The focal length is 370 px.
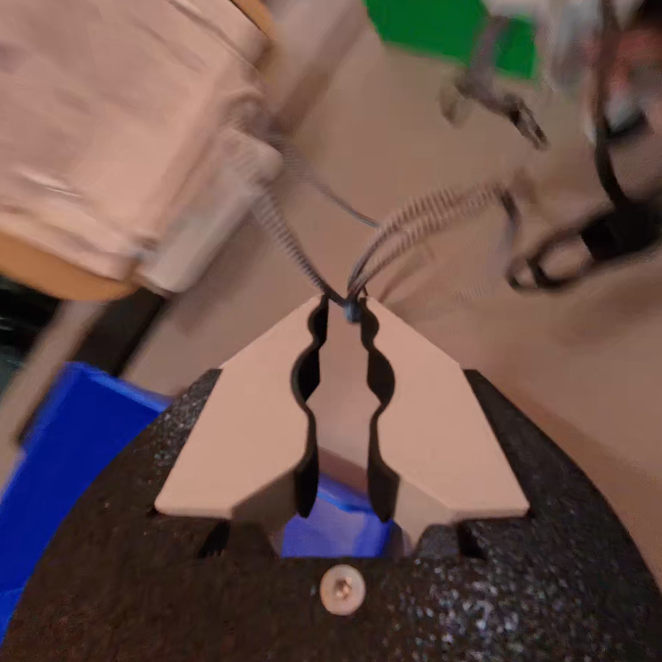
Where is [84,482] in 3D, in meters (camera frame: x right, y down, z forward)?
(-0.236, 0.146, 0.361)

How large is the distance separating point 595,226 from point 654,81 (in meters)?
0.093

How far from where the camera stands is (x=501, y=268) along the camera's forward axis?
0.312m

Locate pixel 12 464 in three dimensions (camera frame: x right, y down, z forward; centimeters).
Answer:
(-39.5, 16.8, 47.3)

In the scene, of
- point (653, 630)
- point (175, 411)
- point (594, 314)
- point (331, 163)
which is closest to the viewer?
point (653, 630)

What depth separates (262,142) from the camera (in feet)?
1.612

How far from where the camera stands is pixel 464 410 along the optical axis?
0.082 meters

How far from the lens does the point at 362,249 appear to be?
0.375m

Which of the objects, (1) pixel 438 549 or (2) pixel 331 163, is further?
(2) pixel 331 163

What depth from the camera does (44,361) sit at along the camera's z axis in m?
0.511

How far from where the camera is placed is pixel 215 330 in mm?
415

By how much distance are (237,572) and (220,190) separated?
49.9 centimetres

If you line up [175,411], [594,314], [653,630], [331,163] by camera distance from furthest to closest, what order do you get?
[331,163] > [594,314] > [175,411] > [653,630]

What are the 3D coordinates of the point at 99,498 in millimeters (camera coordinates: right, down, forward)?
(-41, 30, 66)

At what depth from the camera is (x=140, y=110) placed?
0.333 metres

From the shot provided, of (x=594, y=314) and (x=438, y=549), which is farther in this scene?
(x=594, y=314)

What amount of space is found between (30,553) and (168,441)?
0.393 m

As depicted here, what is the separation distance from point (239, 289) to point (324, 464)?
8.54 inches

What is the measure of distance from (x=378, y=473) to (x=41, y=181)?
36.4cm

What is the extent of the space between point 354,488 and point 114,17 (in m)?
0.438

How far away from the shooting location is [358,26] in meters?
0.497

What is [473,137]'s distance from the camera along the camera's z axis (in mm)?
368

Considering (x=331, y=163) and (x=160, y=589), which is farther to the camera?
(x=331, y=163)
